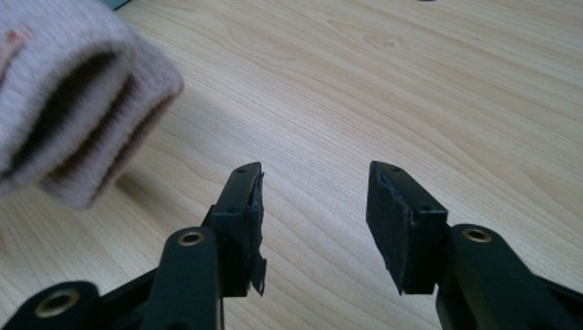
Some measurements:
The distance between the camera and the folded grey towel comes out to 0.116 metres.
